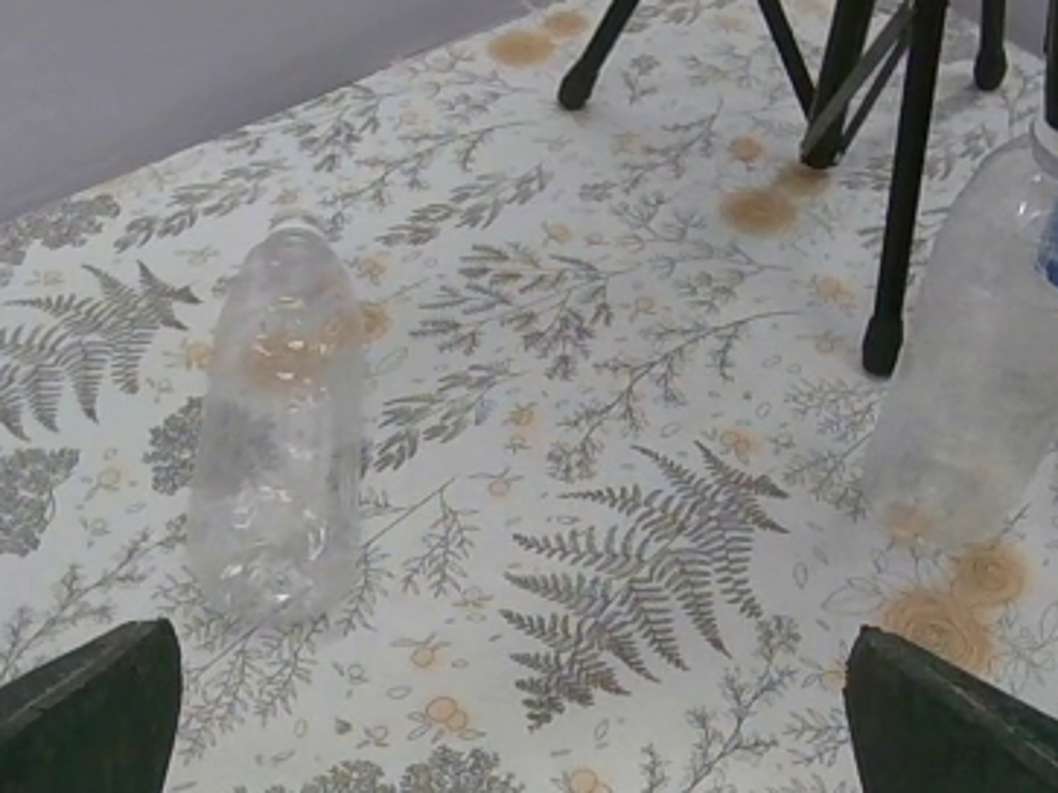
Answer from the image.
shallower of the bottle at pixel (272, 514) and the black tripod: the bottle
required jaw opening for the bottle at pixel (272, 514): 0.071 meters
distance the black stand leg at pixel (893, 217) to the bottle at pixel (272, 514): 0.298 meters
